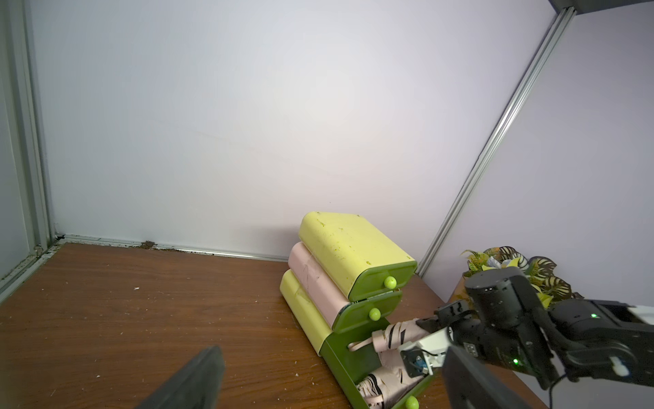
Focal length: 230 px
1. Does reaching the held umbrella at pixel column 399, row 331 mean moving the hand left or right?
right
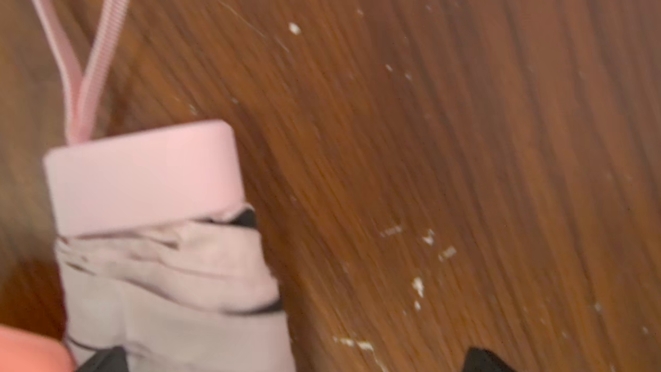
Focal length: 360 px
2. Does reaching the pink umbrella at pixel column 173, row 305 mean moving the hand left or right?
left
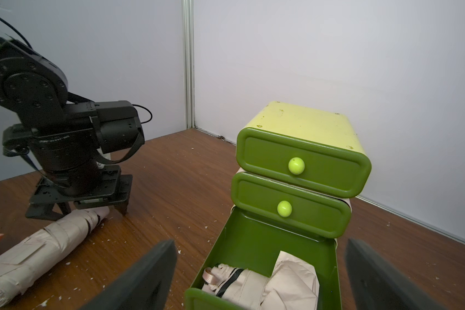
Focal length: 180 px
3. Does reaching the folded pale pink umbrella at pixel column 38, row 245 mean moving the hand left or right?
left
